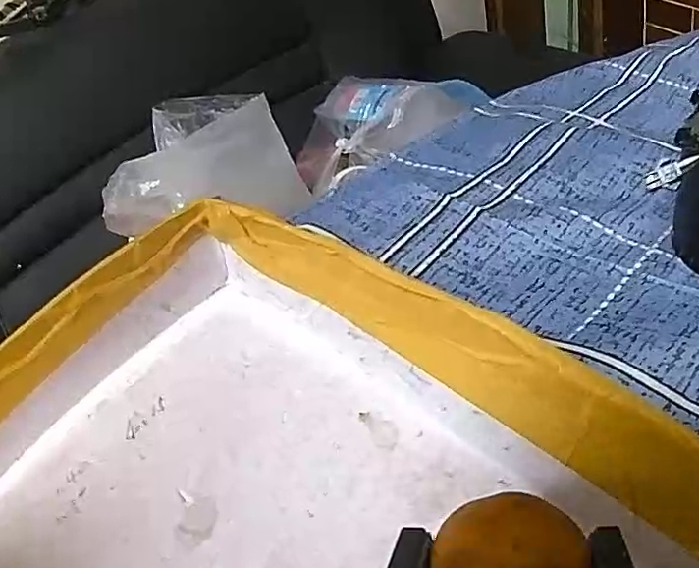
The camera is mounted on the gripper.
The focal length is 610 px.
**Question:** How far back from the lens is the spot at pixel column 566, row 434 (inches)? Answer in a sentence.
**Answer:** The spot at pixel column 566, row 434 lies at roughly 5.1 inches from the camera.

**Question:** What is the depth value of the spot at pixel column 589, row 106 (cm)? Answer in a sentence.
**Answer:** The distance from the camera to the spot at pixel column 589, row 106 is 28.9 centimeters.

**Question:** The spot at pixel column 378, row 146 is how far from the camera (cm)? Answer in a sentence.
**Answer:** The distance between the lens and the spot at pixel column 378, row 146 is 69.0 centimeters.

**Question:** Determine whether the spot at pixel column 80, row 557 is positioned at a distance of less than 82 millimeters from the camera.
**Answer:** No

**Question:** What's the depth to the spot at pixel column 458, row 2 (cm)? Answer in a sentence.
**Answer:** The spot at pixel column 458, row 2 lies at roughly 120.9 centimeters from the camera.

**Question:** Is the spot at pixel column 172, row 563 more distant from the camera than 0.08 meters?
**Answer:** Yes

